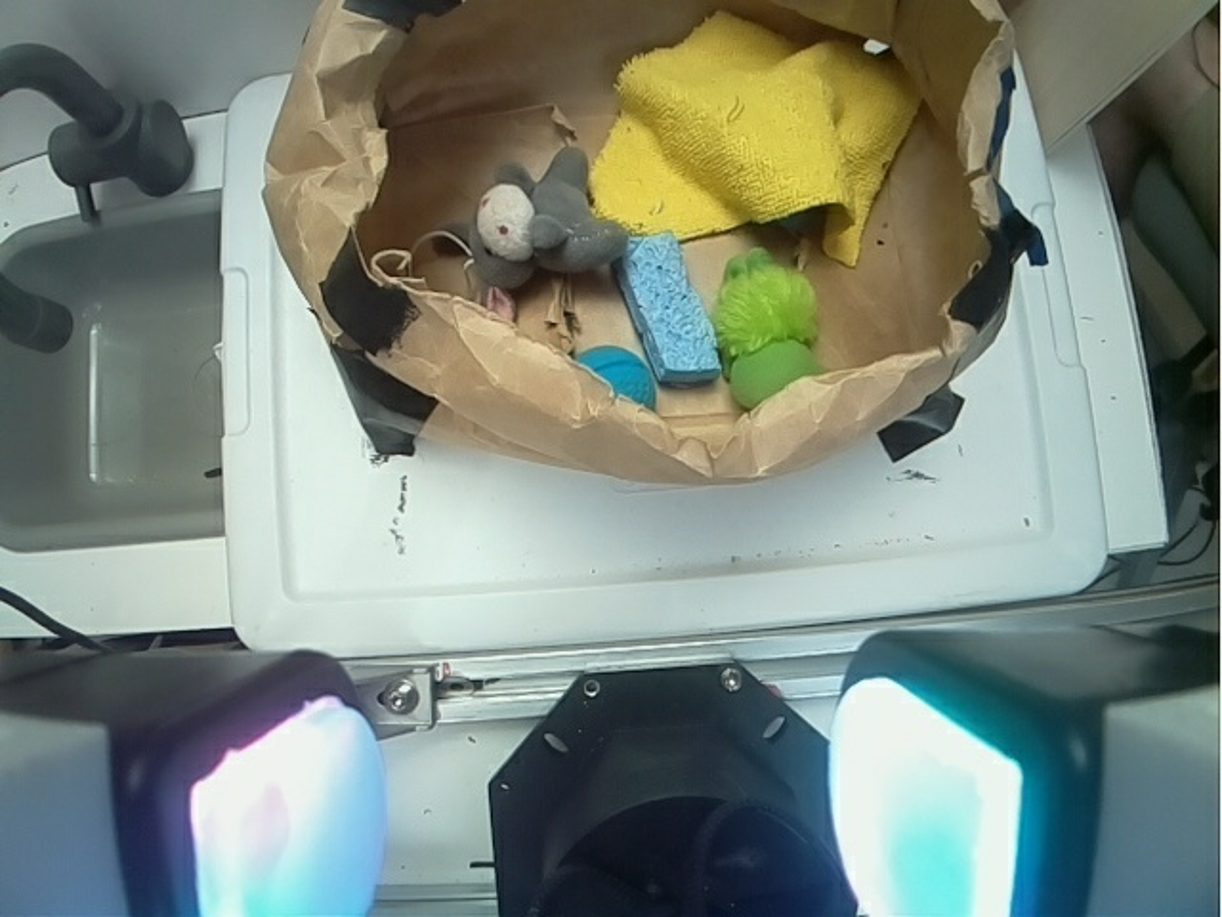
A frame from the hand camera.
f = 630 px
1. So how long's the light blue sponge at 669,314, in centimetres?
6.9 cm.
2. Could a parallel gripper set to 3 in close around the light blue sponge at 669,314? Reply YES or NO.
YES
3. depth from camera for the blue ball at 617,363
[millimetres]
258 mm.
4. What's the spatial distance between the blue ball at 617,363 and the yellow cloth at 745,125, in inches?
About 4.5 in.
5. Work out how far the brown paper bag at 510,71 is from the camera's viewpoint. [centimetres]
About 29.7 cm.
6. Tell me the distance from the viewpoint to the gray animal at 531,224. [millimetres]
The depth is 250 mm.
